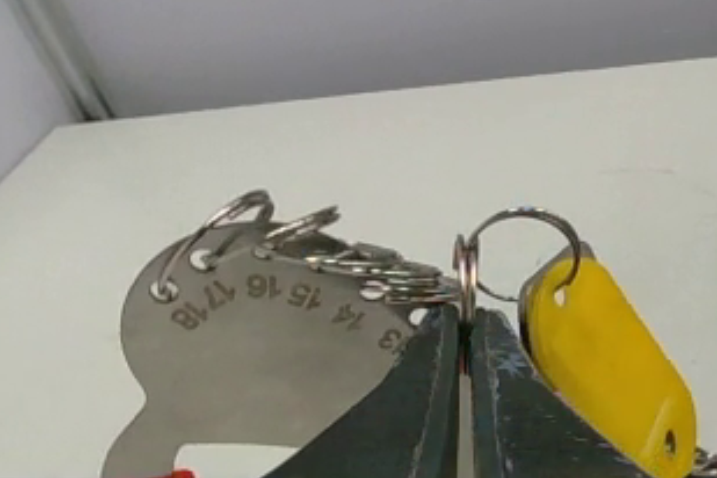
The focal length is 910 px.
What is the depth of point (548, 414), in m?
0.099
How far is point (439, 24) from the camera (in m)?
0.757
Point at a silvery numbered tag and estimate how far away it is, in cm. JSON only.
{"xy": [249, 349], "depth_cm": 14.3}
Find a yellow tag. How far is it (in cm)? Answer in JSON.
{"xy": [595, 351], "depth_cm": 14.8}
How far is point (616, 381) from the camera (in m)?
0.149
